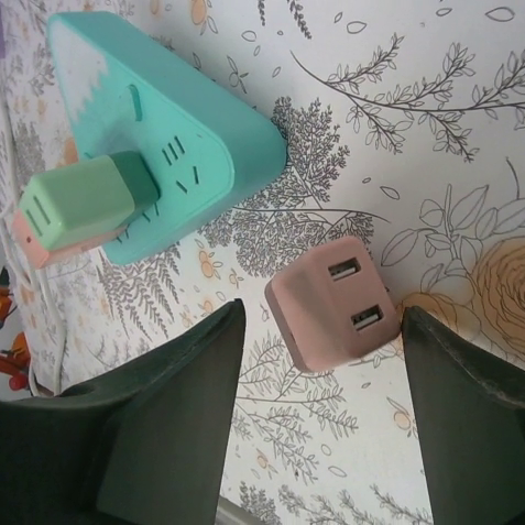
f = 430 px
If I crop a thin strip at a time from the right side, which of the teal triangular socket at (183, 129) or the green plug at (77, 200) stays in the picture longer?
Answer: The green plug.
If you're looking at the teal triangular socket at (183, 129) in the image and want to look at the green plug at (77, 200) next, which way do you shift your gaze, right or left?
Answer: Left.
